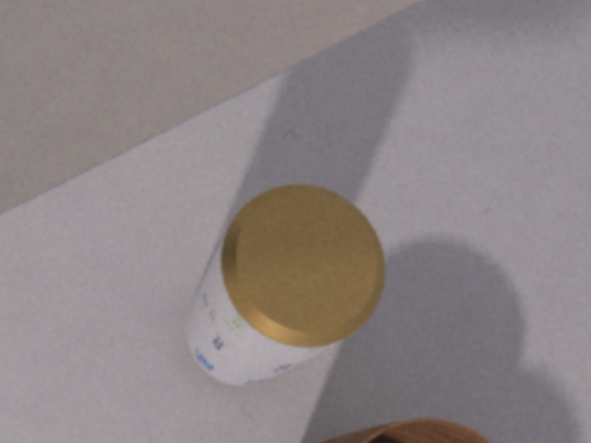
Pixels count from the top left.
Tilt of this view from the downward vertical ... 22°
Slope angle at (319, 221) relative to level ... 0°
